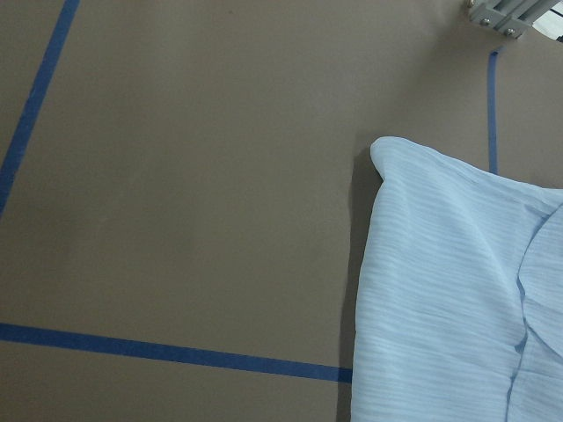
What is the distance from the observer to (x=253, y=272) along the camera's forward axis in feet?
0.98

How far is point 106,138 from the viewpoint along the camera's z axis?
294 mm

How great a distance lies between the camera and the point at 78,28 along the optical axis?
0.31 meters

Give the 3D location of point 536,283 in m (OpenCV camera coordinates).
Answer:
(0.234, 0.065, 0.375)

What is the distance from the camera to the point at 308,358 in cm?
29.6

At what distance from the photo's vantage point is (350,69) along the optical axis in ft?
1.24

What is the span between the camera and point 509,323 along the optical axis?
0.35m

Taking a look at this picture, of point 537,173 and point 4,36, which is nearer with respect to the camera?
point 4,36

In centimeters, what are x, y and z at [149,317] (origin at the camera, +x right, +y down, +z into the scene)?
(-8.7, 6.9, 27.1)

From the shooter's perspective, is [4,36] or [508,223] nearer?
[4,36]

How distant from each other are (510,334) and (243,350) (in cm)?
23.1

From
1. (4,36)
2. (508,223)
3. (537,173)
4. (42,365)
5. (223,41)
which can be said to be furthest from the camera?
(537,173)

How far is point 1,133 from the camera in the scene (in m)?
0.27

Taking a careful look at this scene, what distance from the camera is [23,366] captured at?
0.24 metres

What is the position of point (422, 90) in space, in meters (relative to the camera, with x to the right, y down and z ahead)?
(0.136, -0.119, 0.396)

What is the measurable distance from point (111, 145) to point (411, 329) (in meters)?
0.27

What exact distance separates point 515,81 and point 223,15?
314mm

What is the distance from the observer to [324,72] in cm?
36.7

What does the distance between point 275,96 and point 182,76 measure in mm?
77

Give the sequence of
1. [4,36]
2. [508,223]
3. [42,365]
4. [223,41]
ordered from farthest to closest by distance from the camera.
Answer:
[508,223], [223,41], [4,36], [42,365]

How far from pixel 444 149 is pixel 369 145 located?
0.08 meters

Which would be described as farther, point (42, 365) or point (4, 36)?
point (4, 36)

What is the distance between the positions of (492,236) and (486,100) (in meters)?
0.14
